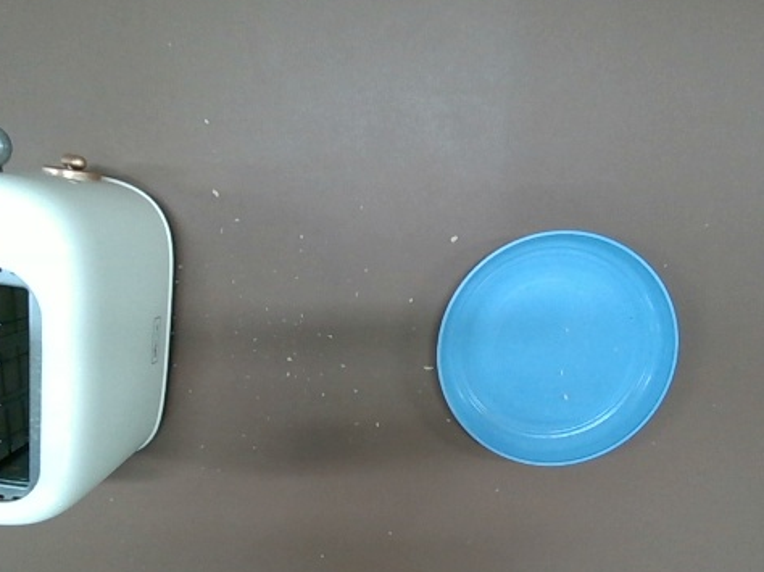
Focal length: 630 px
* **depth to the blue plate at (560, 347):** 0.530 m
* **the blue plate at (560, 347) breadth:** 0.199 m
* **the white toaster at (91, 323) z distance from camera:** 0.383 m
